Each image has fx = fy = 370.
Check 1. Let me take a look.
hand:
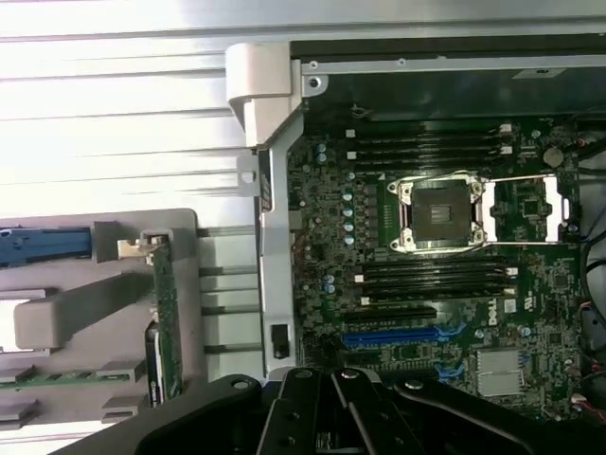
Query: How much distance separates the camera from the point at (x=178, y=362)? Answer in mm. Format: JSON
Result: {"answer_mm": 341}
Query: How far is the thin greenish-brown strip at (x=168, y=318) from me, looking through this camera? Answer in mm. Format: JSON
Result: {"answer_mm": 319}
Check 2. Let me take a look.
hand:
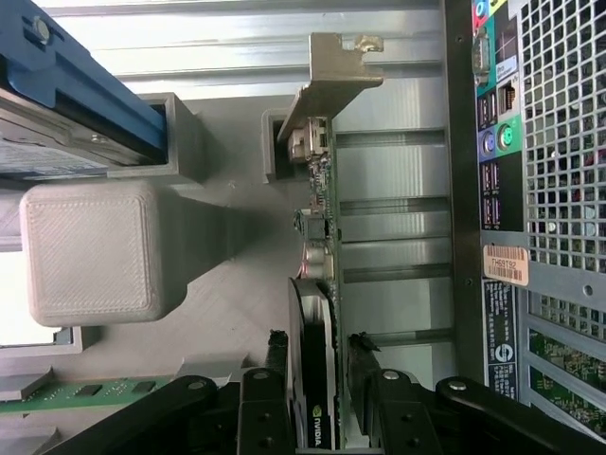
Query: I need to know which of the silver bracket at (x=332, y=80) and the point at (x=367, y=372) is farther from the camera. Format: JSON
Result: {"answer": "point at (x=367, y=372)"}
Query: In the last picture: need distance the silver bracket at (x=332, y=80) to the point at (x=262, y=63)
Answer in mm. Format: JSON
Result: {"answer_mm": 140}
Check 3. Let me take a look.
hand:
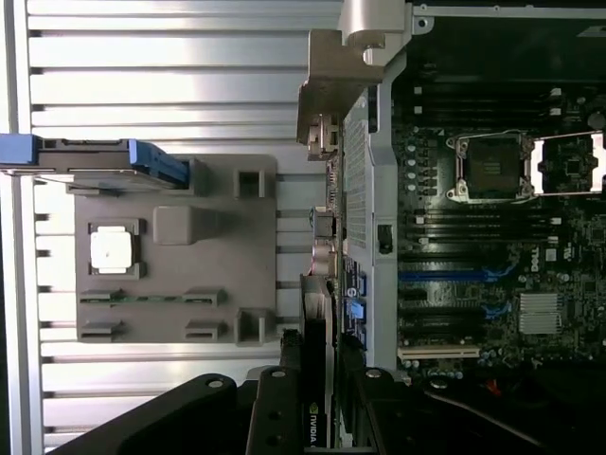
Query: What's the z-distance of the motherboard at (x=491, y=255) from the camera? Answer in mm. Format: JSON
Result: {"answer_mm": 406}
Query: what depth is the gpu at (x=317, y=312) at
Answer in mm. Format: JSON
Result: {"answer_mm": 142}
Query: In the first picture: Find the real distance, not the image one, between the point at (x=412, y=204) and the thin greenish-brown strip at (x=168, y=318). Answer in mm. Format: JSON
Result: {"answer_mm": 246}
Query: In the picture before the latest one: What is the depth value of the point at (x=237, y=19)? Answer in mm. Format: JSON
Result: {"answer_mm": 214}
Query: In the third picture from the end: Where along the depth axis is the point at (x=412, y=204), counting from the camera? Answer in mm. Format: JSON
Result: {"answer_mm": 359}
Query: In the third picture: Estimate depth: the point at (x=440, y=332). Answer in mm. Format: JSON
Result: {"answer_mm": 408}
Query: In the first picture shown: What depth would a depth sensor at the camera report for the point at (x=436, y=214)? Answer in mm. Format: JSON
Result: {"answer_mm": 361}
